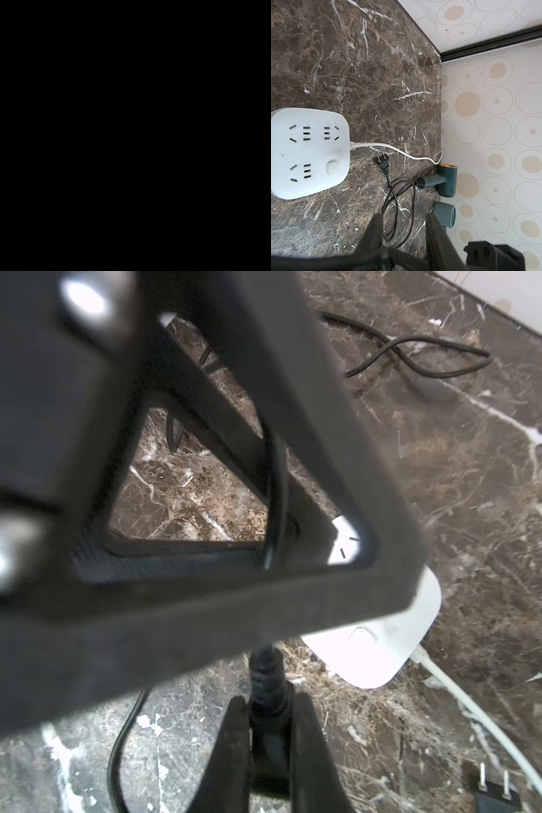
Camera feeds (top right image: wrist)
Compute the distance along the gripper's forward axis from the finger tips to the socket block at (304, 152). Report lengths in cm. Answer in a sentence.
In the pointing direction, the distance still to close between the jaws and the socket block at (304, 152) is 9cm.

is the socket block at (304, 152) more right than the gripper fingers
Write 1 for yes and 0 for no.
0

